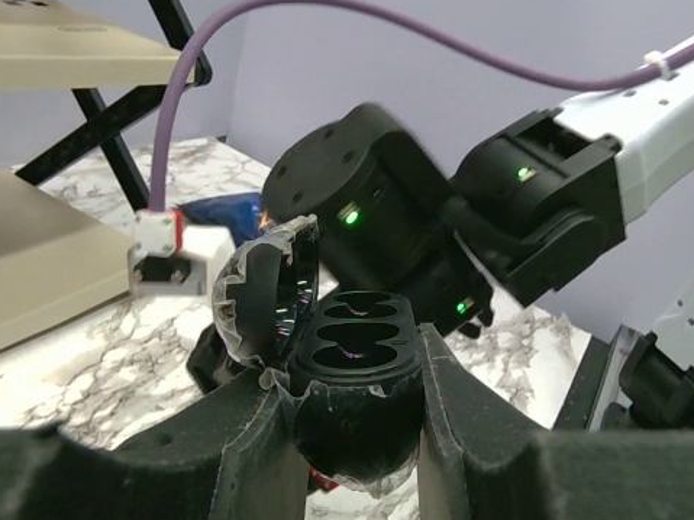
Q: Which of these is closer to the viewer: the surface at (x=258, y=467) or the surface at (x=473, y=68)?
A: the surface at (x=258, y=467)
Q: What is the true 3D distance from the surface at (x=473, y=68) to the surface at (x=351, y=138)?
A: 62 cm
Q: Is it the case that the surface at (x=44, y=472) is closer to the camera than the surface at (x=431, y=248)?
A: yes
Q: What's nearer the camera in this picture, the surface at (x=351, y=138) or the surface at (x=290, y=105)?
A: the surface at (x=351, y=138)
Q: how about the surface at (x=455, y=252), is it farther than 20 cm from the camera
A: yes
Q: What distance separates the surface at (x=290, y=105) from the surface at (x=455, y=252)?
A: 76 cm
